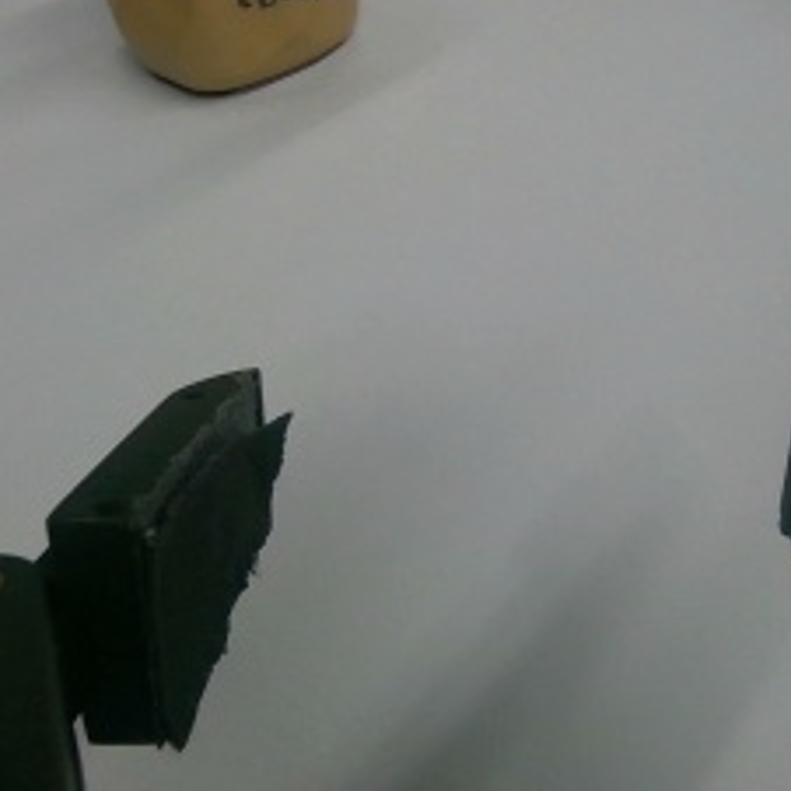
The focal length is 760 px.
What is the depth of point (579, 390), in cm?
18.8
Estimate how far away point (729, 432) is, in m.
0.183
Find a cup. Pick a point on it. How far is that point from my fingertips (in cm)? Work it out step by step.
Where the fingertips would meet: at (531, 414), depth ≈ 11.2 cm
Cup: at (232, 12), depth ≈ 23.1 cm
Forward = object depth − fingertip depth = 23.1 − 11.2 = 11.9 cm
Right of the fingertips ≈ -8.0 cm
Down from the fingertips ≈ -11.6 cm
Straight-line distance = √(forward² + right² + down²) = √(11.9² + (-8.0)² + (-11.6)²) = 18.4 cm
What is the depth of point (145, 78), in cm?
25.7
